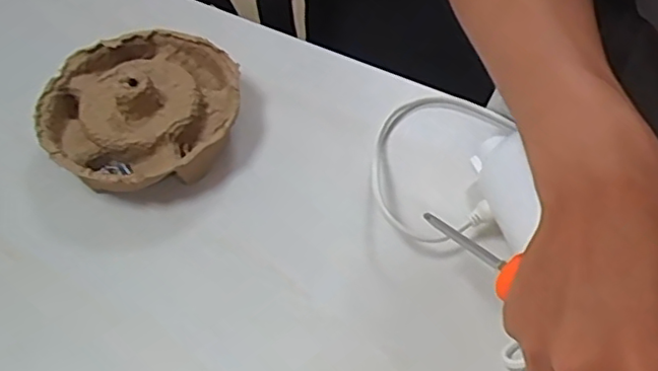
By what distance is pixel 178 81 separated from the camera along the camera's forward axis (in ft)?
1.765

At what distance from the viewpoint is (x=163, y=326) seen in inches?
17.50

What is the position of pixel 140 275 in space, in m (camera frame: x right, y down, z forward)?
(-0.138, 0.066, 0.467)

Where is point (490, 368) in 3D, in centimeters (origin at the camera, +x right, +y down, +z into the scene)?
(10.7, 12.1, 42.2)

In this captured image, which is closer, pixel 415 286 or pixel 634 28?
pixel 634 28

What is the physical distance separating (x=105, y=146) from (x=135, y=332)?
151 mm

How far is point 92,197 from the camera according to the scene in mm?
499

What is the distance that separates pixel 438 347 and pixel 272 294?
124mm

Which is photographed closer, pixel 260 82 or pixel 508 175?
pixel 508 175

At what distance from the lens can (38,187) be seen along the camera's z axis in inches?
19.75

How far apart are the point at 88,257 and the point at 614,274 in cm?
36.5

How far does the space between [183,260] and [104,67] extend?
20.0cm

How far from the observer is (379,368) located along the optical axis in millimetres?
432

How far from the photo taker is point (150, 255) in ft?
1.564

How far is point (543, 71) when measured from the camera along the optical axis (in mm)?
304

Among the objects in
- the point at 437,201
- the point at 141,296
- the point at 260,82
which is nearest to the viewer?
the point at 141,296

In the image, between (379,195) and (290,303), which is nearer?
(290,303)

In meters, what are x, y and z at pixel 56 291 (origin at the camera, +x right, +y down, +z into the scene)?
(-0.197, 0.077, 0.461)

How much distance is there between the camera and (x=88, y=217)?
49.4 centimetres

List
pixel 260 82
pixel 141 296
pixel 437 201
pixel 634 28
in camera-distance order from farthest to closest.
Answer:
1. pixel 260 82
2. pixel 437 201
3. pixel 141 296
4. pixel 634 28

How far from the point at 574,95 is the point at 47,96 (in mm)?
413

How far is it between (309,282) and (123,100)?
204 mm

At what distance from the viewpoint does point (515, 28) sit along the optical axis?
31.7cm
